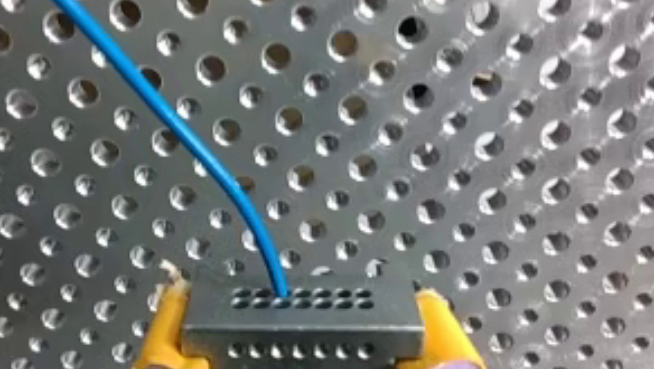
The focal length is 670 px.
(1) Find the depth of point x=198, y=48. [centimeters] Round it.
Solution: Approximately 20 cm.
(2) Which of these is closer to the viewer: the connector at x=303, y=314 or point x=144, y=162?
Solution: The connector at x=303, y=314.
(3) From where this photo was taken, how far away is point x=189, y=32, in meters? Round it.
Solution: Approximately 0.20 m.
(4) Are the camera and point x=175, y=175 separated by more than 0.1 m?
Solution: Yes.
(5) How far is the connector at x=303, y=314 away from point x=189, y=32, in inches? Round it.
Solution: Approximately 4 in.
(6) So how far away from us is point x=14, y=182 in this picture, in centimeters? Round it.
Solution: Approximately 22 cm.
